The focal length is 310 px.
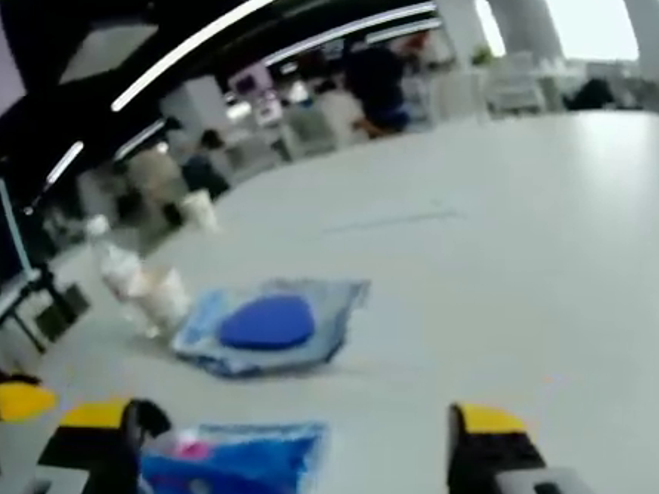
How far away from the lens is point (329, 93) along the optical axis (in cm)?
243.6

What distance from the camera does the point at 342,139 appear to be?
2.50 m

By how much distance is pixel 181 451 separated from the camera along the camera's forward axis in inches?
7.46

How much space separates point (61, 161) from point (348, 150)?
4641 millimetres

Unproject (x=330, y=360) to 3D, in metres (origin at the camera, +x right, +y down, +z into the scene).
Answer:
(0.003, 0.089, 0.238)

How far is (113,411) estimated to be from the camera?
0.253 ft

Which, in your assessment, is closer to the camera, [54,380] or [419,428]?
[419,428]

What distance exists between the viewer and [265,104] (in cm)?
324.1

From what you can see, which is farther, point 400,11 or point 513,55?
point 400,11

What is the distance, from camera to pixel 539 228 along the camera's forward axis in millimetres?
307

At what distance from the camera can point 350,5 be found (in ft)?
12.80

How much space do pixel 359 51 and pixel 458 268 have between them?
2544mm

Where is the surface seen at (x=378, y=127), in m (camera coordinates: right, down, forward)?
(0.434, -1.010, 2.531)

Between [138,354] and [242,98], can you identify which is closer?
[138,354]

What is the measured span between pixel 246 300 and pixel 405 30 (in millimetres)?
5235

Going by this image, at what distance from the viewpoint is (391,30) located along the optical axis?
13.366ft

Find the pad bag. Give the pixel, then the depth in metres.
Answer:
(270,326), 0.299 metres

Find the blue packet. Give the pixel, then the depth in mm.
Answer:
[228, 491], 142 mm

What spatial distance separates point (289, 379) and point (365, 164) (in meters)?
0.62
